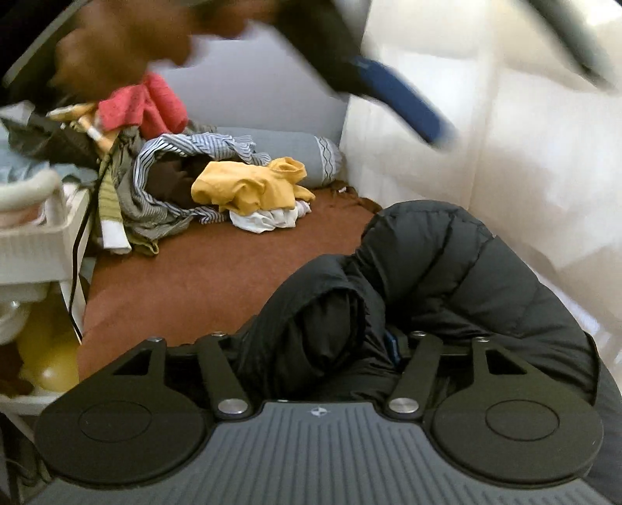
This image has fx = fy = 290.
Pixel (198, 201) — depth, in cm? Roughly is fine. Depth: 43 centimetres.
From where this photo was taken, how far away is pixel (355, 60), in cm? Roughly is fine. 10 centimetres or so.
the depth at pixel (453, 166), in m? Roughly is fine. Maybe 0.54 metres.
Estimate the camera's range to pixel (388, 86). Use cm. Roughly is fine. Maybe 10 centimetres.
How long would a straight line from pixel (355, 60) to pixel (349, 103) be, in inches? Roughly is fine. roughly 31 inches
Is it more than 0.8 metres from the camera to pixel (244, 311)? no
